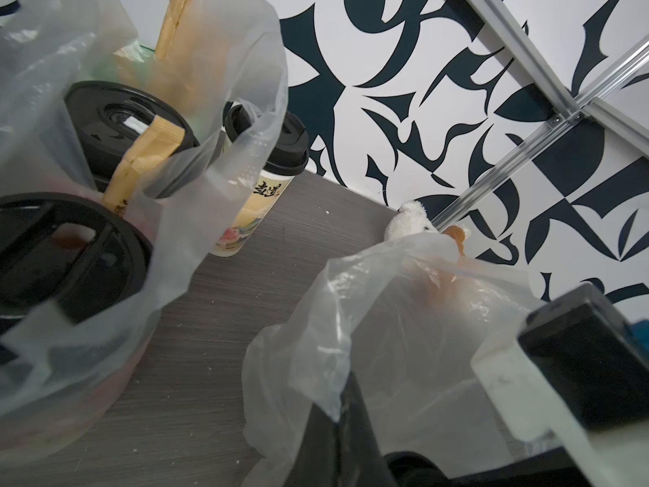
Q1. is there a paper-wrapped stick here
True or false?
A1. True.

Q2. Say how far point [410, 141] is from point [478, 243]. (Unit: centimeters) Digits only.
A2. 34.7

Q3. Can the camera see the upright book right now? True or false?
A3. False.

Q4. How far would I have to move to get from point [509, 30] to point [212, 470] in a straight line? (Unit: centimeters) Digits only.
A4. 72.3

